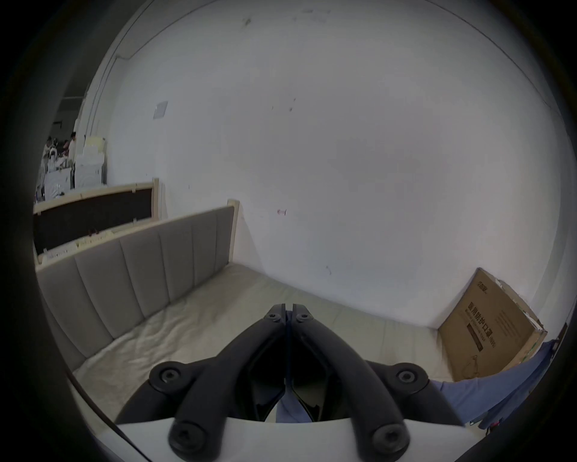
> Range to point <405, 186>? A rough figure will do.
66 centimetres
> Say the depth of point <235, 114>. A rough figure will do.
83 centimetres
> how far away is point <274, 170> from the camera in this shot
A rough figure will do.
84 centimetres
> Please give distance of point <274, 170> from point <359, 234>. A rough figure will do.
54 centimetres
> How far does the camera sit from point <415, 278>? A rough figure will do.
73 centimetres
